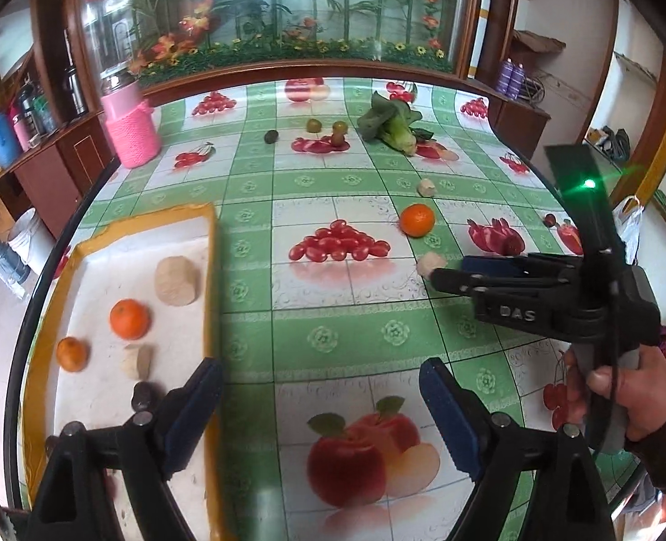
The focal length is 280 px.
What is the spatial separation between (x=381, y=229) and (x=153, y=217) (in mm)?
230

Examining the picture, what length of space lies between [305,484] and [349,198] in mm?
281

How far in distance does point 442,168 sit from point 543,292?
312mm

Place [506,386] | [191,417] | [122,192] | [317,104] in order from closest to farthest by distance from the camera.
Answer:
[191,417]
[506,386]
[122,192]
[317,104]

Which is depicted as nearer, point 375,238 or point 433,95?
point 375,238

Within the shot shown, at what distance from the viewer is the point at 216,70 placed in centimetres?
89.9

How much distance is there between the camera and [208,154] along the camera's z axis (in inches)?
14.72

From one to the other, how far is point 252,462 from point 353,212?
25.1cm

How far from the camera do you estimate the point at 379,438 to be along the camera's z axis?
6.37 inches

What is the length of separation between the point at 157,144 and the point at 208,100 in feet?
0.537

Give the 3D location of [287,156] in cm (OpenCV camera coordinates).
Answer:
(-6.2, -16.1, 36.6)

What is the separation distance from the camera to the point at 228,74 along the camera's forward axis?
0.886 m

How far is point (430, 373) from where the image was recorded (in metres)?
0.103

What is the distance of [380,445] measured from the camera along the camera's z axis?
15.9 cm

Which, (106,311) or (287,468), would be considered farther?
(106,311)

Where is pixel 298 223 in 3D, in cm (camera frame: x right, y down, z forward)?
(-3.5, -4.8, 28.2)

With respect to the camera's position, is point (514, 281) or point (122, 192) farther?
point (122, 192)

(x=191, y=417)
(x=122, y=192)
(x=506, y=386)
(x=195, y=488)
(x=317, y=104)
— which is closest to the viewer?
(x=191, y=417)

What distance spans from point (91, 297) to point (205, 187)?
0.630 feet

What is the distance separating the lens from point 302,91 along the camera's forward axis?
0.473 m

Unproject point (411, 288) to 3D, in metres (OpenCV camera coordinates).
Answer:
(0.070, 0.015, 0.241)

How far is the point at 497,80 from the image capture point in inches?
40.92

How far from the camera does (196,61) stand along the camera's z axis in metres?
0.849
